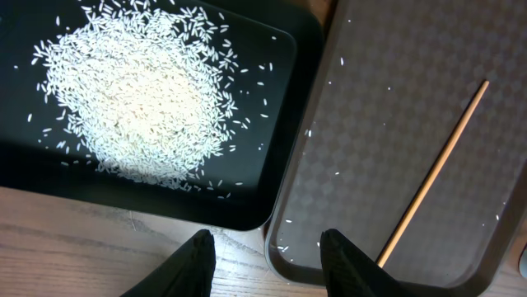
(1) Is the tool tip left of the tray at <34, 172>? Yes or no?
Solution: no
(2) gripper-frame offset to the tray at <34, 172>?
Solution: 19.1 cm to the left; 4.2 cm down; 11.6 cm forward
